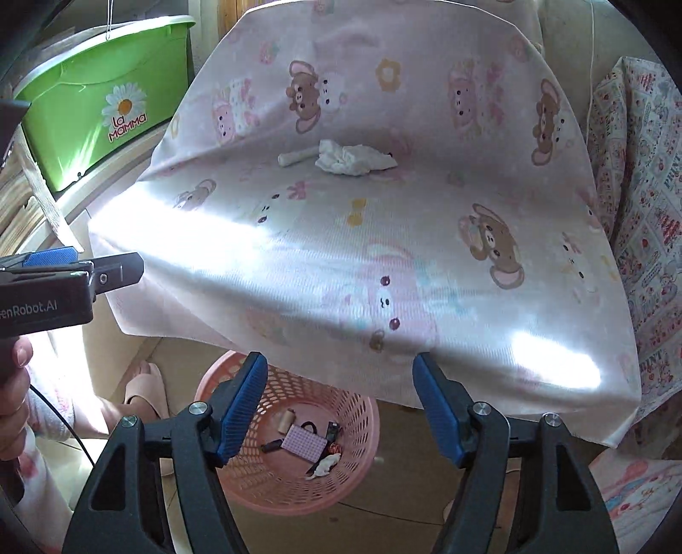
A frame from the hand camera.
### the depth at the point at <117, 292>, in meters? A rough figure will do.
approximately 0.23 m

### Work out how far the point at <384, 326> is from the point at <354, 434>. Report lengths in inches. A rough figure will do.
approximately 13 in

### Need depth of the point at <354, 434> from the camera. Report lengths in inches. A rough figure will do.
approximately 15 in

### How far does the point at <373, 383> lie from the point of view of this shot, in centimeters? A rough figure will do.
approximately 14 cm

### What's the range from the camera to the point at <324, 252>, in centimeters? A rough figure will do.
approximately 16 cm

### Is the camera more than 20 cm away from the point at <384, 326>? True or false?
false

